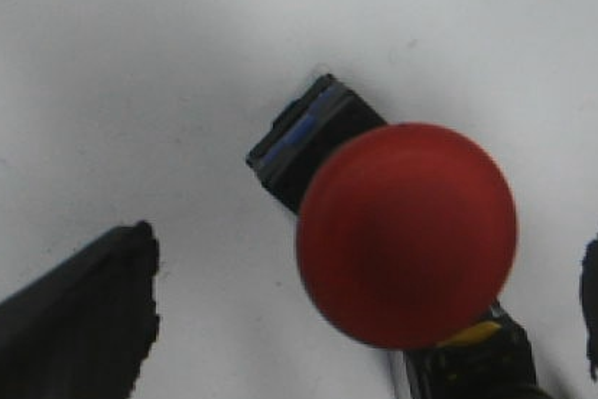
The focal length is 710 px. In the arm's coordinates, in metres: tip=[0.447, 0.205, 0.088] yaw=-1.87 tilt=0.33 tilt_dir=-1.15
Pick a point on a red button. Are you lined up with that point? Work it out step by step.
Red button: at (406, 233)
Where the gripper would land: (368, 307)
Error right in the image ≈ 0.005 m
Error up in the image ≈ 0.013 m
Image right, in the arm's axes = (cos(yaw), sin(yaw)) = (cos(-1.87), sin(-1.87)) = (-0.295, -0.956)
Image up, in the arm's axes = (-sin(yaw), cos(yaw)) = (0.956, -0.295)
Move = error right × image right + error up × image up = 0.005 × (-0.295, -0.956) + 0.013 × (0.956, -0.295) = (0.011, -0.009) m
Goal = tip + move = (0.447, 0.205) + (0.011, -0.009) = (0.458, 0.196) m
Length of the move = √(0.011² + (-0.009)²) = 0.014 m
Lined up (within 0.02 m)? 0.014 < 0.02, so yes
